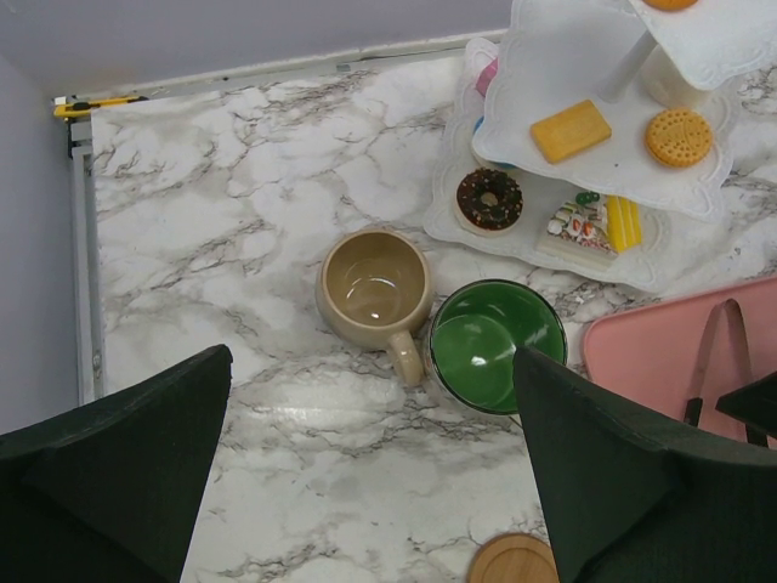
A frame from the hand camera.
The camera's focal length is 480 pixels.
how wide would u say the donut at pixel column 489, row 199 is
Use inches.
2.5 in
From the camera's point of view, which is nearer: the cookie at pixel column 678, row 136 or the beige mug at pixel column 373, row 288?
The cookie
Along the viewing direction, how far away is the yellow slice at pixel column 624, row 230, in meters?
0.474 m
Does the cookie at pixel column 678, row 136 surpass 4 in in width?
Nope
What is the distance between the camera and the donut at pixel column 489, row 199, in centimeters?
47.2 cm
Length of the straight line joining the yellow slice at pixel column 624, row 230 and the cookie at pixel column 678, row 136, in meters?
0.124 m
